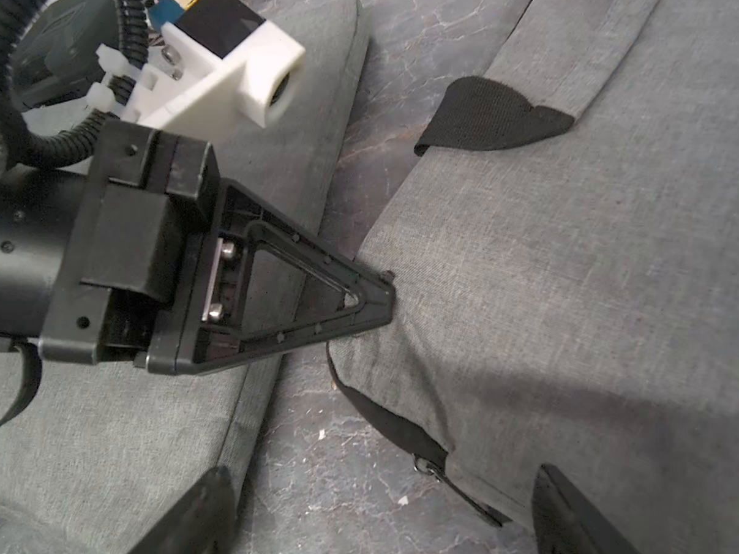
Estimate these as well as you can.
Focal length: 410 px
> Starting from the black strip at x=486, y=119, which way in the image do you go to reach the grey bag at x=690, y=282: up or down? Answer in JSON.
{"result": "down"}
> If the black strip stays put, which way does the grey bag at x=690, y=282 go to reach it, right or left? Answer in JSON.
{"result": "left"}
